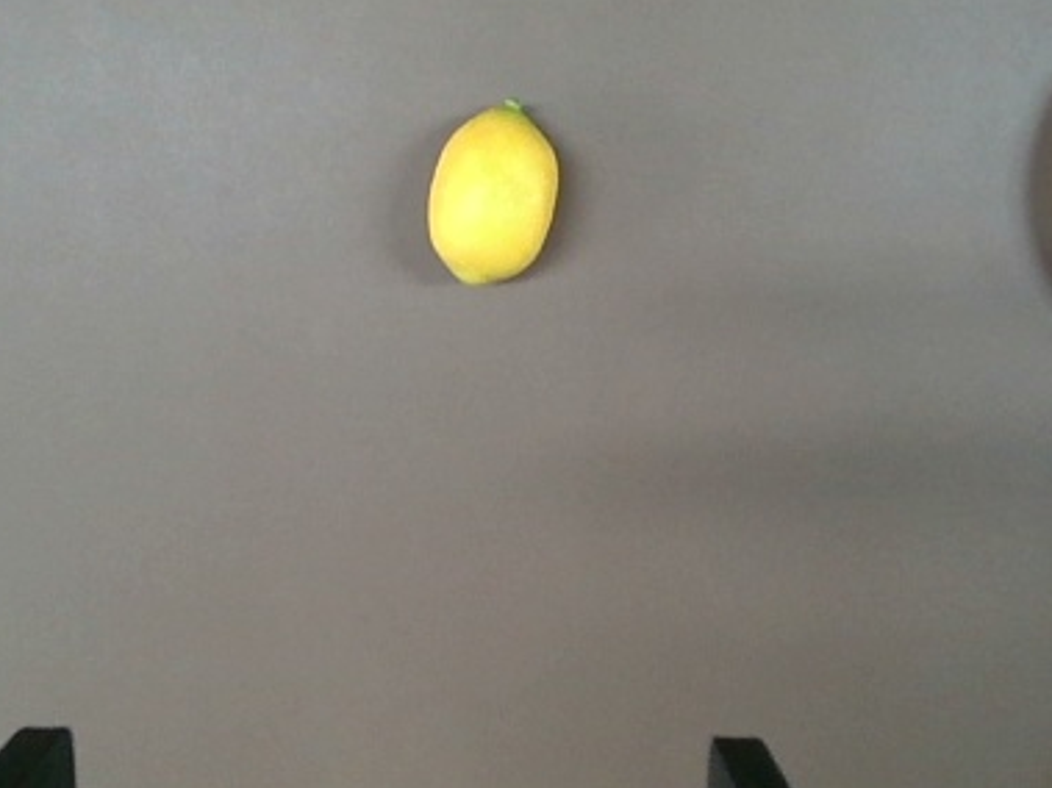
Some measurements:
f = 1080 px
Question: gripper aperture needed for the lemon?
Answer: Probably around 6.1 centimeters.

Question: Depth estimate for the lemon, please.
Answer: Maybe 51.4 centimeters.

